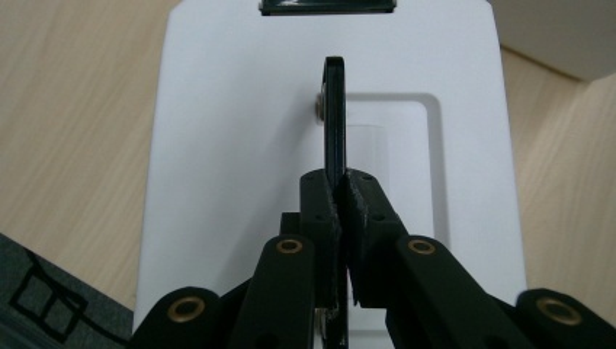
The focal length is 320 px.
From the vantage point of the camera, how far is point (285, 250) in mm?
71

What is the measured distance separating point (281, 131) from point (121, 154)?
0.510 ft

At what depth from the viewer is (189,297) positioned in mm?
61

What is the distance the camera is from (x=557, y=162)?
235 millimetres

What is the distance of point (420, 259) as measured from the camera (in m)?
0.068

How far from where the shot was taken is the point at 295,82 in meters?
0.183

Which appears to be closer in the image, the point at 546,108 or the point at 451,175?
the point at 451,175

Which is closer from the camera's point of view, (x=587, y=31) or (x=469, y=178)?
(x=469, y=178)

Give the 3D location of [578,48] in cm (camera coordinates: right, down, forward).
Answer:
(18.1, -8.4, 21.0)

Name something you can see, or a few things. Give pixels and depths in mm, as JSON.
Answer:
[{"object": "white lid", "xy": [233, 146], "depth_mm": 177}, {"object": "thin black handle", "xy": [334, 109], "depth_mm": 115}]

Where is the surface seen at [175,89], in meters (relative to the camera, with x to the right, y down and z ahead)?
(-0.078, -0.050, 0.184)

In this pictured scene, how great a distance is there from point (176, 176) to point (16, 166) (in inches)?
7.25

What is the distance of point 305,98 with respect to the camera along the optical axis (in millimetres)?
181

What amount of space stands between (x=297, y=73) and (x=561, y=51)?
0.616 ft

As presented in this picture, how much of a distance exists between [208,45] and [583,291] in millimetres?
301

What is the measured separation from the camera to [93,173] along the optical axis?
252mm

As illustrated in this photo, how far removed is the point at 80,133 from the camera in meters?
0.258

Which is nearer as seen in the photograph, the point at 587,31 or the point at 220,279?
the point at 220,279
